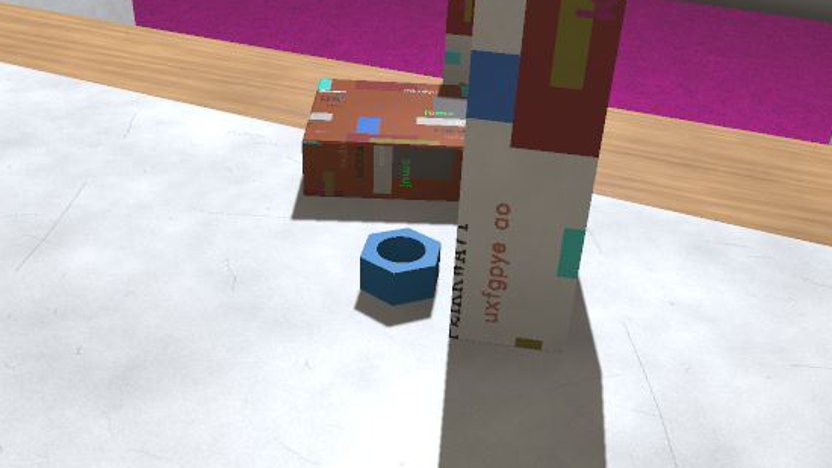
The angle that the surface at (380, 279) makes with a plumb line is 0 degrees.
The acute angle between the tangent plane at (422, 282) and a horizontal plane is 90 degrees.
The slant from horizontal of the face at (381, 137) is 2 degrees.
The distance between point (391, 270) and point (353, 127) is 89 mm.
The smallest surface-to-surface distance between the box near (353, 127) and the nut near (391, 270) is 45 mm.
